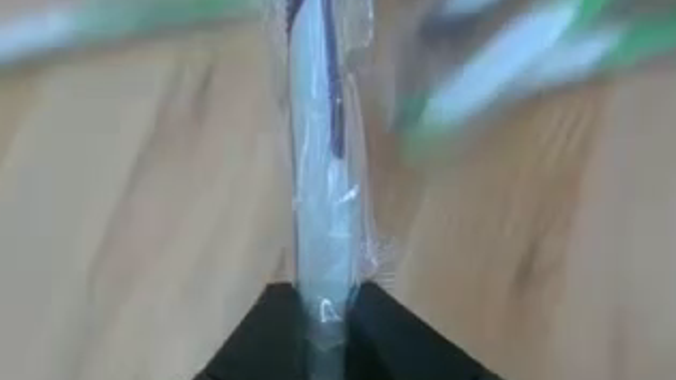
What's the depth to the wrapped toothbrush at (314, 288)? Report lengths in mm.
101 millimeters.
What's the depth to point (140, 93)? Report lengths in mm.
222 millimeters.
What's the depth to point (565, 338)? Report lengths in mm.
199 millimeters.
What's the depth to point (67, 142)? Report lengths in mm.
216 millimeters.
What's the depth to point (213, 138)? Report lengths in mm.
217 millimeters.
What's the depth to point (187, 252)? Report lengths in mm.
205 millimeters.
